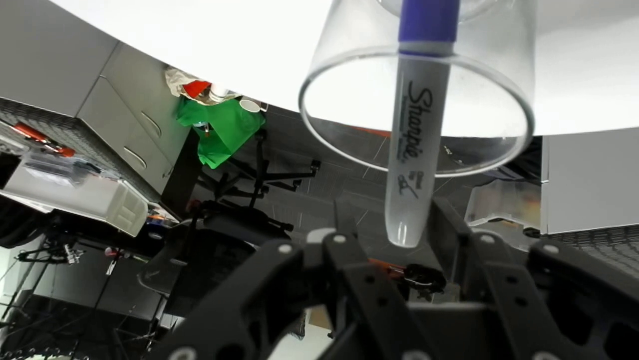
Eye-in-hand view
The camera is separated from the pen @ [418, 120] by 0.12 metres.
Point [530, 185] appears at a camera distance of 1.81 metres.
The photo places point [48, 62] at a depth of 1.09 metres.
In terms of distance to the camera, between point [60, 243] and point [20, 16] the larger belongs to point [60, 243].
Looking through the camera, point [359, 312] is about 0.09 metres away.
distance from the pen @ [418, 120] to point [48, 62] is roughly 1.33 metres
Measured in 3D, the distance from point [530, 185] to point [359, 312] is 2.00 metres.
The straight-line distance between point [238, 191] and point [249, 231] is 0.98 metres.
